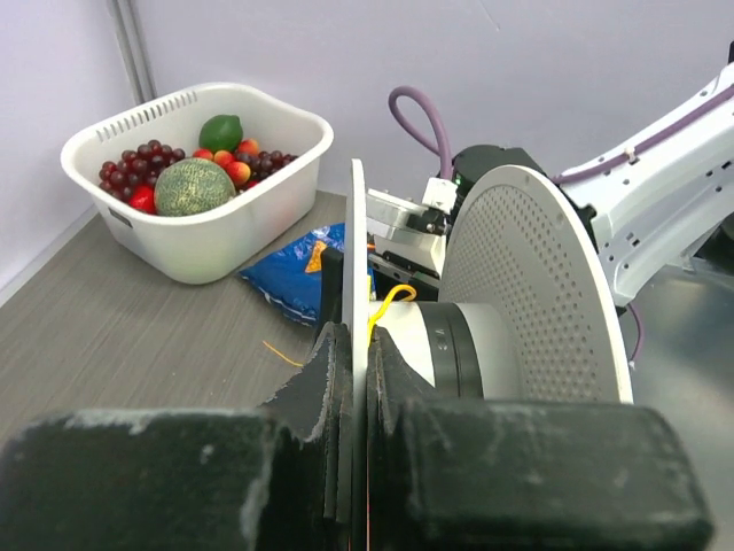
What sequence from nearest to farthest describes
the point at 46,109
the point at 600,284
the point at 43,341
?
the point at 600,284, the point at 43,341, the point at 46,109

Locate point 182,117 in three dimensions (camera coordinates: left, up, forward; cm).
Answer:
(31.1, 26.9, 75.3)

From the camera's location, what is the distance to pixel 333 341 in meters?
0.122

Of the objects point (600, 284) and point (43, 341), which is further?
point (43, 341)

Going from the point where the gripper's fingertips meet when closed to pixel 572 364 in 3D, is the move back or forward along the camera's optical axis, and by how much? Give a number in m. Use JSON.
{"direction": "back", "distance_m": 0.023}

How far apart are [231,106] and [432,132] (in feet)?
1.174

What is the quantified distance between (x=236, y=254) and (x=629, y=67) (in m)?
0.623

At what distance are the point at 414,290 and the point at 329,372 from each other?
22.0 cm

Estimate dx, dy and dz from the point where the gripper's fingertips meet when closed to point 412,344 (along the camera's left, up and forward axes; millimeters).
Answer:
(-19, -6, 15)

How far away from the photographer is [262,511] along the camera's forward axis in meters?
0.034

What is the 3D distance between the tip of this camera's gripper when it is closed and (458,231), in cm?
10.4

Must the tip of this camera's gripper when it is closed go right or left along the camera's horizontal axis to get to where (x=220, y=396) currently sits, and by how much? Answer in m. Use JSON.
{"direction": "left", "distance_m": 0.175}

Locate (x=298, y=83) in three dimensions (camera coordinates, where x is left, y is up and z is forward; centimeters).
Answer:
(11.8, 33.1, 76.3)

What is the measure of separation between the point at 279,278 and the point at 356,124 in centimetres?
33.0

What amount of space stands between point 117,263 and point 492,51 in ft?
2.107

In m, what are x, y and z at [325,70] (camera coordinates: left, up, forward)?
(0.071, 0.341, 0.739)

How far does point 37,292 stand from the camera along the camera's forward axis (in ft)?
2.041

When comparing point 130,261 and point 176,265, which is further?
point 130,261

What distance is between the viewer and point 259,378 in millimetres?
564

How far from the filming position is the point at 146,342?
584 millimetres

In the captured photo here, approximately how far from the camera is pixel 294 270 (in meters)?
0.661

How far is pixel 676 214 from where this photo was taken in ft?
1.488

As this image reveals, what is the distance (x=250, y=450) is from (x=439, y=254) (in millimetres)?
285

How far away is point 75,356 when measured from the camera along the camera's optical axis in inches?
22.04

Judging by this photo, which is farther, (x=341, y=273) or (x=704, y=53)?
(x=704, y=53)

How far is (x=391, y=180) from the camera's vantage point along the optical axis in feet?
2.825

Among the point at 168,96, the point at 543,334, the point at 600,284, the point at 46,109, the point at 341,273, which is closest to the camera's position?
the point at 600,284
